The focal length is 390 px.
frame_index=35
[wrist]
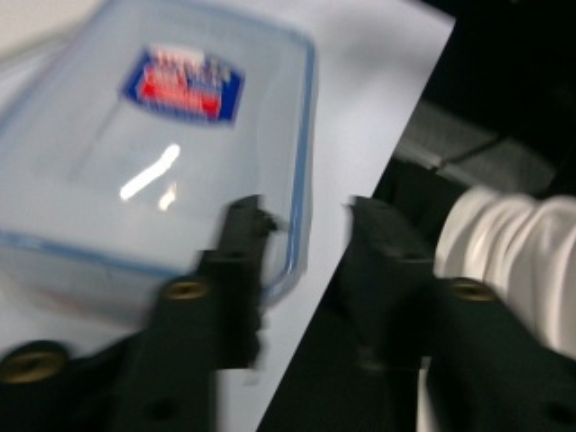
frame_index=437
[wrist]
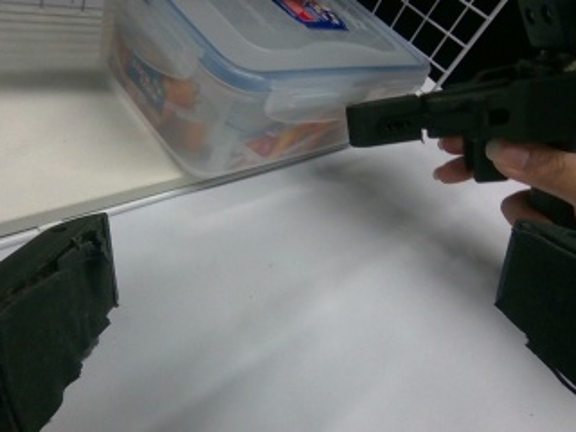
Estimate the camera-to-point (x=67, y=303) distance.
~69 mm
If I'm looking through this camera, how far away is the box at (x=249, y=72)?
~167 mm
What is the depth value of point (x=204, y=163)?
~200 mm
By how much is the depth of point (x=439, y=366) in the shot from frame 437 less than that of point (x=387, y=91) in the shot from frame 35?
146 mm
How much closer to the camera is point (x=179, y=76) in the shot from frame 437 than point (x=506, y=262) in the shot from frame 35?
98 mm
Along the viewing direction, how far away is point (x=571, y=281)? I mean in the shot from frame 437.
~73 mm
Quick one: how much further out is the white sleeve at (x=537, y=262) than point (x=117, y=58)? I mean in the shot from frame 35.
~93 mm
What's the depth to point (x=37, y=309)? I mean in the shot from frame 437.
~61 mm
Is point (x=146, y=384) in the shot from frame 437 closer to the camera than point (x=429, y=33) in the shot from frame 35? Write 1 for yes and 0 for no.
1
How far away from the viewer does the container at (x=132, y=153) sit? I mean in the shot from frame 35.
~152 mm
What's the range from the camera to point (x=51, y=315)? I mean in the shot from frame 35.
~167 mm
